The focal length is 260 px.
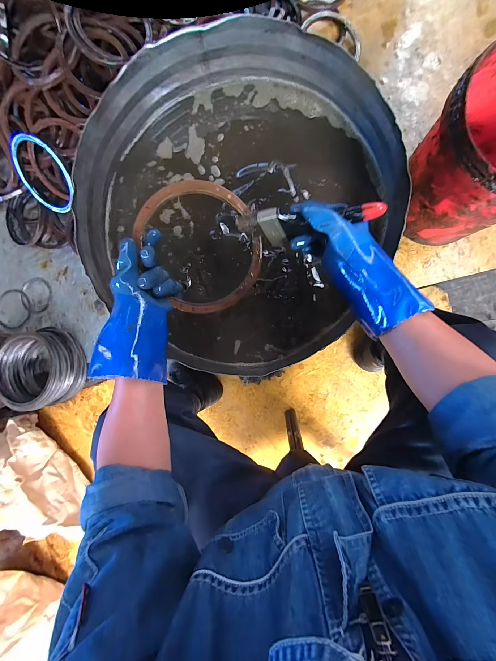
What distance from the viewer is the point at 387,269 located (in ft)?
1.063

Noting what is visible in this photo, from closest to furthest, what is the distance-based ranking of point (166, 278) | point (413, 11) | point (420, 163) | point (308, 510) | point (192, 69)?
point (308, 510)
point (166, 278)
point (192, 69)
point (420, 163)
point (413, 11)

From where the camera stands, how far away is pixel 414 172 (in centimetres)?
60.4

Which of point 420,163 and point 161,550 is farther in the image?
point 420,163

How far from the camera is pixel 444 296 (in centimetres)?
72.1

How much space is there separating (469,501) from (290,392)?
61.2 centimetres

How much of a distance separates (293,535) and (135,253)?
37.9 cm

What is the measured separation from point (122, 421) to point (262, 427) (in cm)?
57.1

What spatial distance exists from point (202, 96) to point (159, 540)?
2.405 ft

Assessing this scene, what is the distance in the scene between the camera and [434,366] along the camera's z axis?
0.959ft

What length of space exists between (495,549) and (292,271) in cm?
41.9

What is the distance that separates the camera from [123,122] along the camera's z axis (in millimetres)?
491

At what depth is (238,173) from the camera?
504 millimetres

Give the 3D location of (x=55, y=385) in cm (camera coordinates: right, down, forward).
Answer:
(-55.0, 15.8, 73.4)

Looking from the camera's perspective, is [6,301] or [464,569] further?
[6,301]

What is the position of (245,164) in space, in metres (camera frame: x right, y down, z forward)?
(-0.005, -0.333, 0.513)

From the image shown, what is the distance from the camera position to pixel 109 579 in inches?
8.17

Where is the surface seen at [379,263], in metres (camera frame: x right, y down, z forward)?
(0.168, -0.086, 0.328)

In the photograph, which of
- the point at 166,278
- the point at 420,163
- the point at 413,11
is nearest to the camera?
the point at 166,278

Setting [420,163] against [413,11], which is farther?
[413,11]

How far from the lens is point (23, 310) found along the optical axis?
0.883m

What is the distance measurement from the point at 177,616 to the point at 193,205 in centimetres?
57.4

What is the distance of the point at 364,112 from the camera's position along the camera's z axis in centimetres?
44.3
